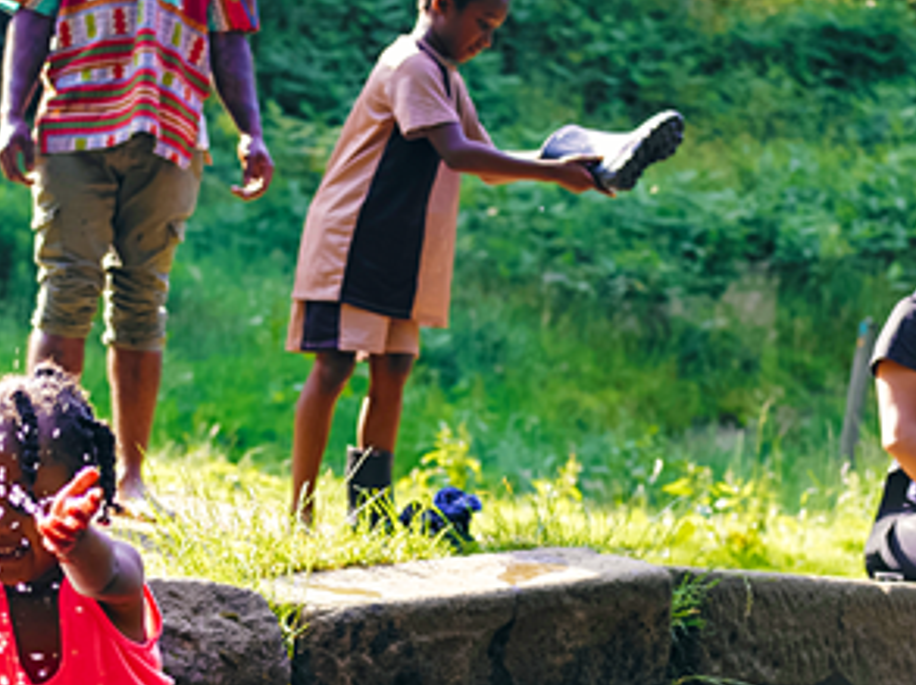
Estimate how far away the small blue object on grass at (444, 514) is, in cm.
564.1
